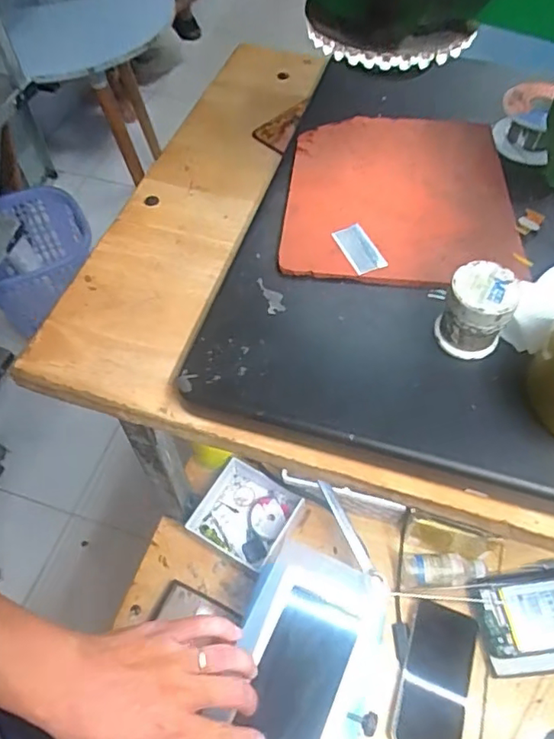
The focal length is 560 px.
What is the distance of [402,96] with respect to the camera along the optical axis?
42.8cm

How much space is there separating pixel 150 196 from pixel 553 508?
1.094 ft

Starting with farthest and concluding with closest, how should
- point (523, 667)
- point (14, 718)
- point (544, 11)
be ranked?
1. point (523, 667)
2. point (14, 718)
3. point (544, 11)

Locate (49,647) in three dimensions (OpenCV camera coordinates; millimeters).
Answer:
(-159, 194, 393)

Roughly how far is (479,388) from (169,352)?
17.9 centimetres

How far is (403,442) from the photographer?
11.09 inches

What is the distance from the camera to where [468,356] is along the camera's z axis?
30.5 centimetres

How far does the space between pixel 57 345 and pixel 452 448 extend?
23.8 cm

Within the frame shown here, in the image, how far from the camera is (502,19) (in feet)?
0.79

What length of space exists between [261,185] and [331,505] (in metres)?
0.36

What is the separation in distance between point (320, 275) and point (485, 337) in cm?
10.2

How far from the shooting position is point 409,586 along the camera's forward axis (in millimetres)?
631

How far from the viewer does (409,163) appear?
38.1 cm

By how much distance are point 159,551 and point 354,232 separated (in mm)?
477

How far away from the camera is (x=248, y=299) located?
332 mm

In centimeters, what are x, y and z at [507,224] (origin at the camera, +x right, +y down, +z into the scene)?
(14.3, -9.0, 34.8)

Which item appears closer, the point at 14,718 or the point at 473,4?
the point at 473,4

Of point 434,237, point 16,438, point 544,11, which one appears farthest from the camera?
point 16,438

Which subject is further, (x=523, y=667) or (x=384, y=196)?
(x=523, y=667)

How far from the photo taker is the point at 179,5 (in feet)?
6.74

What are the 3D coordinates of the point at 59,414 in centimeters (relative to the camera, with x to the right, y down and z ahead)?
(-59.7, 12.2, 153.7)

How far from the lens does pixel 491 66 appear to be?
421 mm

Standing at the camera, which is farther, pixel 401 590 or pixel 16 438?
pixel 16 438
